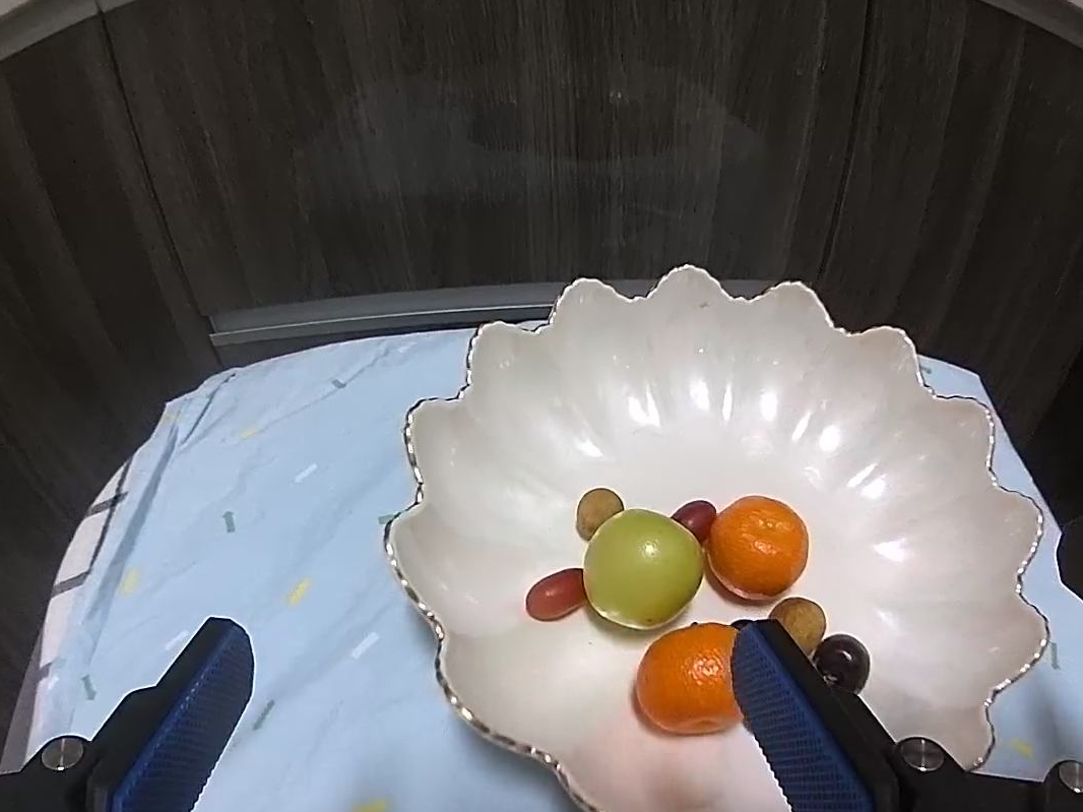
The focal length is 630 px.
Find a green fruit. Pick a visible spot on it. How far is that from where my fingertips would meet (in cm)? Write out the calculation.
Where the fingertips would meet: at (490, 614), depth ≈ 13.1 cm
Green fruit: at (642, 561), depth ≈ 23.2 cm
Forward = object depth − fingertip depth = 23.2 − 13.1 = 10.1 cm
Right of the fingertips ≈ 5.8 cm
Down from the fingertips ≈ 0.7 cm
Distance = √(forward² + right² + down²) = √(10.1² + 5.8² + 0.7²) = 11.7 cm
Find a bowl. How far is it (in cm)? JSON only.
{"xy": [671, 396], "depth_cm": 33.0}
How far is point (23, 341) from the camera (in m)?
0.551
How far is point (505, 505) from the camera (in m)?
0.288
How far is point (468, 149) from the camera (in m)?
0.443
